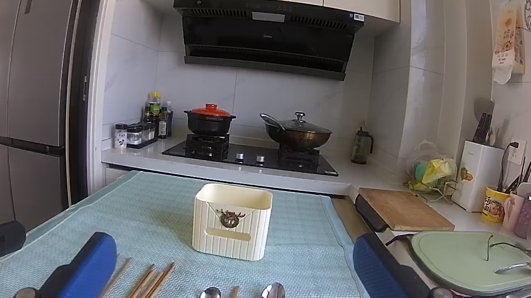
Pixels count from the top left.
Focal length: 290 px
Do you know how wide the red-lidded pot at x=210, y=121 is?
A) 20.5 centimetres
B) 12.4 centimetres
A
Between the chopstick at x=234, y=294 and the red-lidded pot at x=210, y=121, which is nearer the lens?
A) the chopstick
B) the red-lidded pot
A
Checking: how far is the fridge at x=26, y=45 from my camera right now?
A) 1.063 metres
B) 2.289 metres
A
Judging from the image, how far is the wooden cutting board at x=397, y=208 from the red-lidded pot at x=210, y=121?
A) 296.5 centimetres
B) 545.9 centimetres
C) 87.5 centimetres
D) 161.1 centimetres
C
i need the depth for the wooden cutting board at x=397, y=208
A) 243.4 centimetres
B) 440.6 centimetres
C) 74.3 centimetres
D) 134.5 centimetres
C
